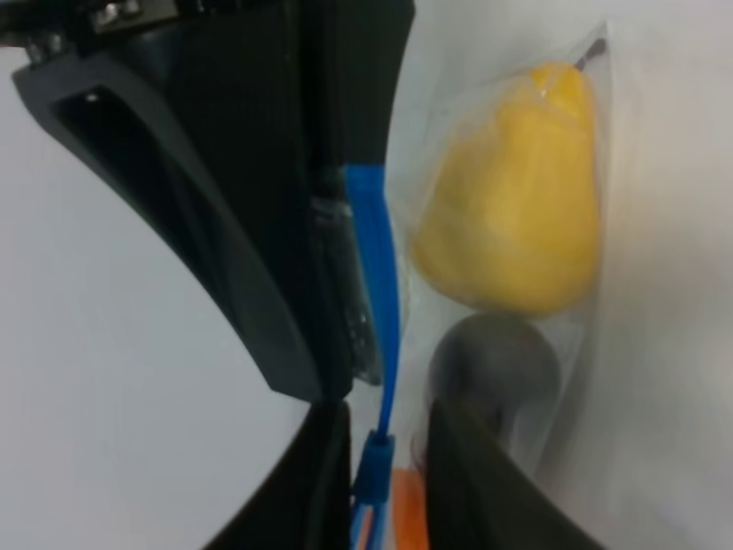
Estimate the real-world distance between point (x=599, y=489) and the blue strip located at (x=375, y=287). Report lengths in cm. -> Approx. 20.0 centimetres.
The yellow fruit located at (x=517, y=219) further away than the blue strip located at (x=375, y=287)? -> Yep.
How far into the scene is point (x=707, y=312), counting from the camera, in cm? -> Approx. 23.0 centimetres.
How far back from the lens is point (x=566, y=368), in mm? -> Approx. 283 millimetres.
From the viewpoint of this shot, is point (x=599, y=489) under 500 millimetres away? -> Yep.
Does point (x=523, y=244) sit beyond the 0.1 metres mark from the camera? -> Yep.
